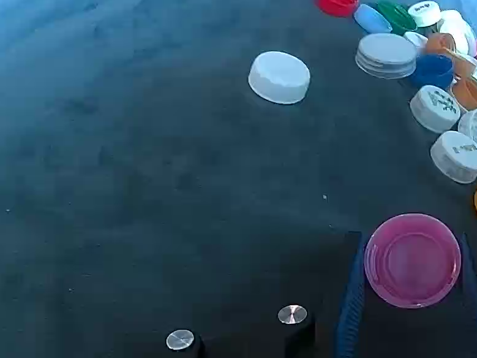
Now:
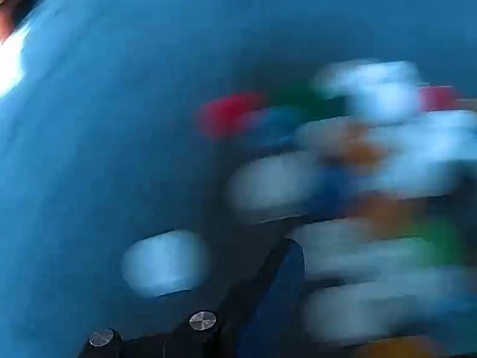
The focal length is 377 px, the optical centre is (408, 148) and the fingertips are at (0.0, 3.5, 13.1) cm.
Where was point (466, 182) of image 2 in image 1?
out of view
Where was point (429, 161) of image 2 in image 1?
out of view
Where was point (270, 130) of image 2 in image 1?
[379, 23]
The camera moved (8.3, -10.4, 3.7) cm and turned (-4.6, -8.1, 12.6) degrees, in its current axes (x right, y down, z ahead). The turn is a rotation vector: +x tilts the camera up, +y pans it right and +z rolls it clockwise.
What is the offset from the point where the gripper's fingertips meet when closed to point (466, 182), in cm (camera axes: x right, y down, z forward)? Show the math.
Same point in image 1: out of view, so can't triangulate
Depth ≈ 23.8 cm
Right of the camera = (x − centre x) × depth / focal length = (466 − 408) × 23.8 / 377 = 3.7 cm
Down from the camera = (y − centre y) × depth / focal length = (182 − 148) × 23.8 / 377 = 2.1 cm
From the fingertips = (right, down, depth) − fingertips = (3.7, 2.1, 23.8) − (0.0, 3.5, 13.1) = (3.7, -1.4, 10.7) cm
Between the fingers? no
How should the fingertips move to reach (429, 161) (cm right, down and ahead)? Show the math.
Same point in image 1: out of view, so can't triangulate
Depth ≈ 23.4 cm
Right of the camera = (x − centre x) × depth / focal length = (429 − 408) × 23.4 / 377 = 1.3 cm
Down from the camera = (y − centre y) × depth / focal length = (161 − 148) × 23.4 / 377 = 0.8 cm
From the fingertips = (right, down, depth) − fingertips = (1.3, 0.8, 23.4) − (0.0, 3.5, 13.1) = (1.3, -2.7, 10.3) cm
Between the fingers? no
